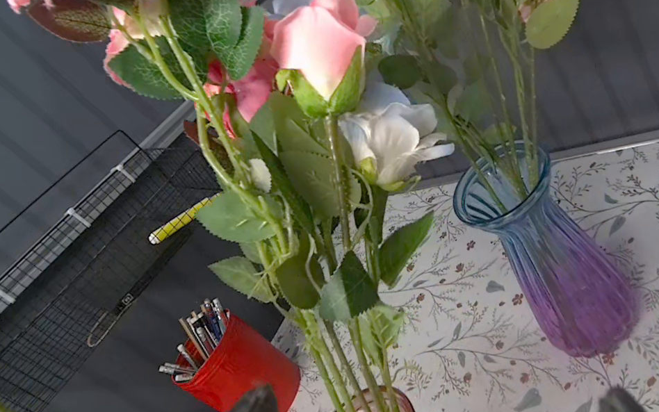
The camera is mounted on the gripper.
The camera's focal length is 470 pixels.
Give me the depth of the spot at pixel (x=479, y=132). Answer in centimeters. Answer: 42.3
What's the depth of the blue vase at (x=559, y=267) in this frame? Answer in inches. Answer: 16.2
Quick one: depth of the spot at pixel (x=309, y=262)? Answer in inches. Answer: 10.7
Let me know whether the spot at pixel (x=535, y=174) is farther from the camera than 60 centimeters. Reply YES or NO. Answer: NO.
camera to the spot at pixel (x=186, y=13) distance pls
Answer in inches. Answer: 9.3
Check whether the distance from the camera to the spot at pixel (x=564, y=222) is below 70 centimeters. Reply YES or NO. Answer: YES.
